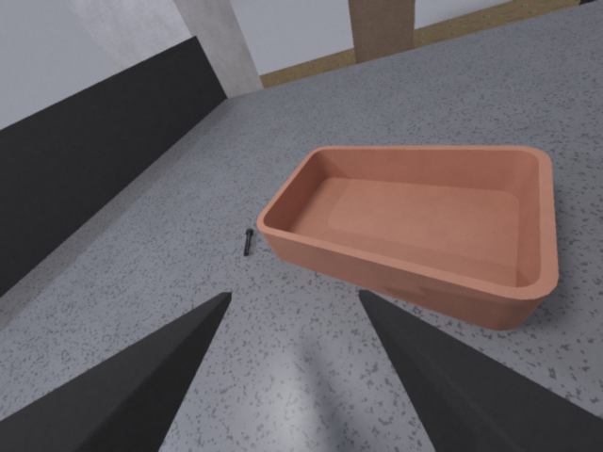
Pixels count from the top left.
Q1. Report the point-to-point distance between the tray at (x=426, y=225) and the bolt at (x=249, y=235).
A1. 7.7 inches

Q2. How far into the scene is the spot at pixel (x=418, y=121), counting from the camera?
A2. 13.9 inches

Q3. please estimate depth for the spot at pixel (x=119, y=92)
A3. 21.0 inches

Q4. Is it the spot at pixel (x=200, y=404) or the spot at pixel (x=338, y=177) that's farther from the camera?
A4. the spot at pixel (x=338, y=177)

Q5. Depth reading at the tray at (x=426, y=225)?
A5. 8.8 inches

